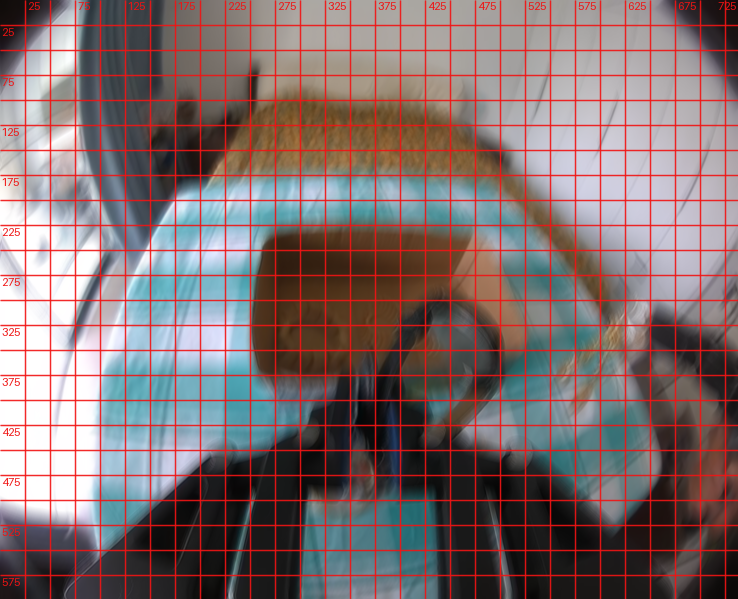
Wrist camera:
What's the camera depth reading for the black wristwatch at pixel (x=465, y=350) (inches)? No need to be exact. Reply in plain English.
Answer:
The distance between the camera and the black wristwatch at pixel (x=465, y=350) comes out to 5 in.
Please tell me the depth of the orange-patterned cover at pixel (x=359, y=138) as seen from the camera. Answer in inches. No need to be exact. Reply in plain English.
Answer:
Along the camera's viewing axis, the orange-patterned cover at pixel (x=359, y=138) is 63 in out.
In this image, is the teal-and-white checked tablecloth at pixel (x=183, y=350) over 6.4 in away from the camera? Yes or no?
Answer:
yes
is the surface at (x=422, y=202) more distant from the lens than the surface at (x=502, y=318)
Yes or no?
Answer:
yes
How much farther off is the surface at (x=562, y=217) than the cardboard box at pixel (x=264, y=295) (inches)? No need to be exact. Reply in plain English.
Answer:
The range offset of the surface at (x=562, y=217) beyond the cardboard box at pixel (x=264, y=295) is 59 in.
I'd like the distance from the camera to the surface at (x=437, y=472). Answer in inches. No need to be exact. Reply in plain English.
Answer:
Looking through the camera, the surface at (x=437, y=472) is about 3 in away.
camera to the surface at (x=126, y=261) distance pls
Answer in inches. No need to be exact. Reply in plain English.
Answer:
The photo places the surface at (x=126, y=261) at a depth of 51 in.
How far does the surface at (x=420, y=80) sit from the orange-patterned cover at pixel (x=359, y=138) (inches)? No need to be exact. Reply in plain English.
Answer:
The orange-patterned cover at pixel (x=359, y=138) and the surface at (x=420, y=80) sit about 34 in from each other.
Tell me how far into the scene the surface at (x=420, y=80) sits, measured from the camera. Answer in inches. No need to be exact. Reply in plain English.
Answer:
The distance between the camera and the surface at (x=420, y=80) comes out to 68 in.
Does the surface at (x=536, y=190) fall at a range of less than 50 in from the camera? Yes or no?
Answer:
no
